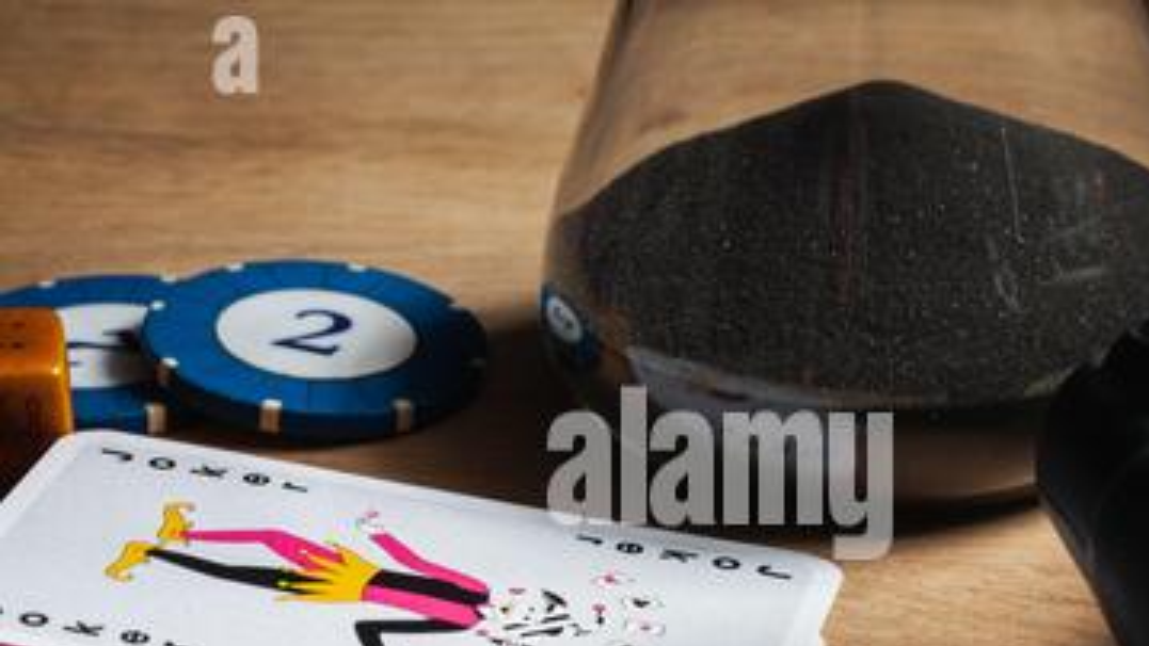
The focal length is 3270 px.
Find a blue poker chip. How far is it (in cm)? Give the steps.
Pixel: (315, 350)
Opposite edges: (142, 337), (484, 359)
Size in pixels = √((484 − 142)² + (359 − 337)²) = 343 px
True size ≈ 4.0 cm
Depth = focal length × true size / size in pixels = 3270 × 4.0 / 343 = 38.1 cm
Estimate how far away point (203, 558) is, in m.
0.345
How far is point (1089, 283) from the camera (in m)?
0.344
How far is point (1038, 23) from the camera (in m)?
0.347
